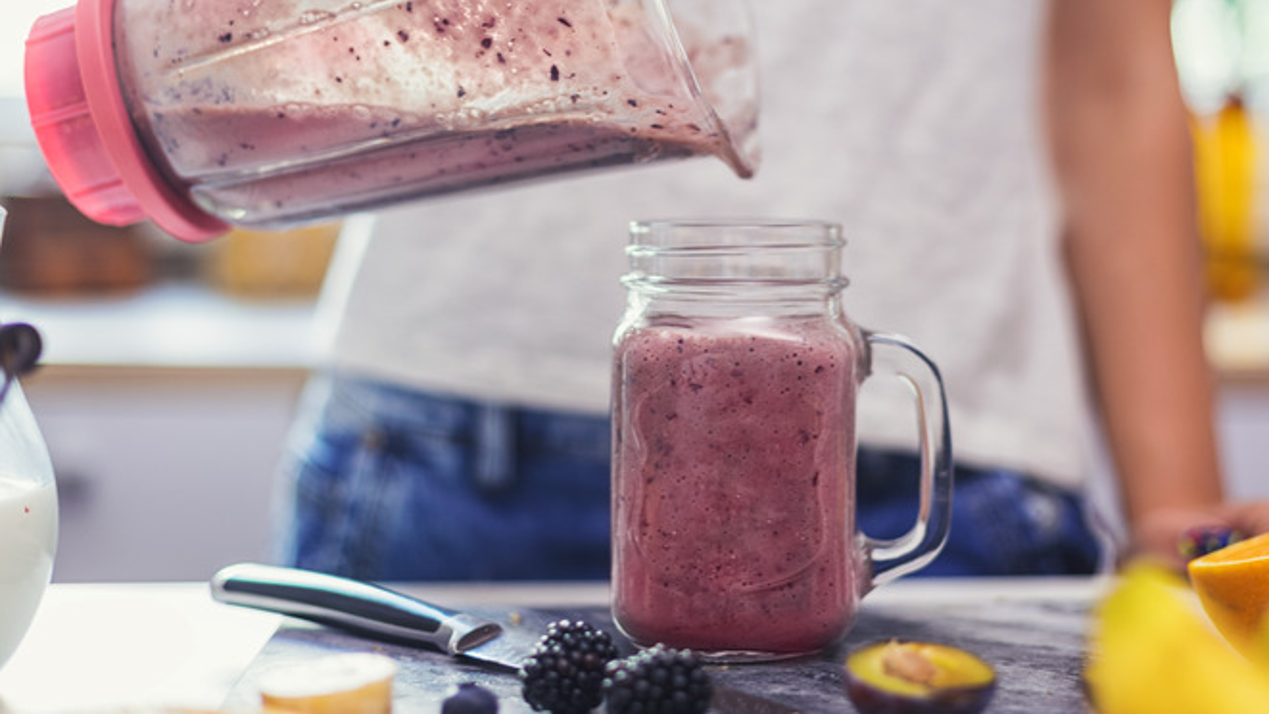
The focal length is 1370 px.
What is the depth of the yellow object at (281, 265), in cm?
203.9
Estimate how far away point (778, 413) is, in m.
0.576
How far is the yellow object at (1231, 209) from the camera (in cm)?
204.9
